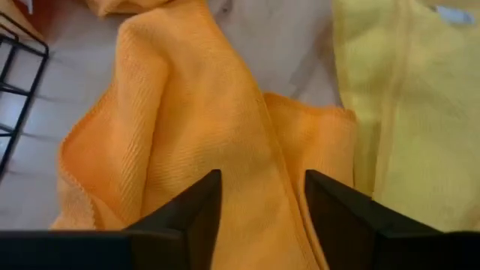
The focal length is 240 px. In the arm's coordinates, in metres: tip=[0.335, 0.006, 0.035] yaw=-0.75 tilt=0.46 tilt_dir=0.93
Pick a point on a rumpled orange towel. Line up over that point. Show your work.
Rumpled orange towel: at (195, 127)
Where the gripper would land: (262, 176)
Error right in the picture ≈ -0.039 m
Error up in the picture ≈ 0.027 m
Picture right, in the arm's axes = (cos(yaw), sin(yaw)) = (cos(-0.75), sin(-0.75)) = (0.732, -0.682)
Picture up, in the arm's axes = (-sin(yaw), cos(yaw)) = (0.682, 0.732)
Move = error right × picture right + error up × picture up = -0.039 × (0.732, -0.682) + 0.027 × (0.682, 0.732) = (-0.010, 0.046) m
Target = tip + move = (0.335, 0.006) + (-0.010, 0.046) = (0.325, 0.052) m
Distance to move = √((-0.010)² + 0.046²) = 0.047 m
Lined up to begin with (within 0.02 m)? 0.047 ≥ 0.02, so no
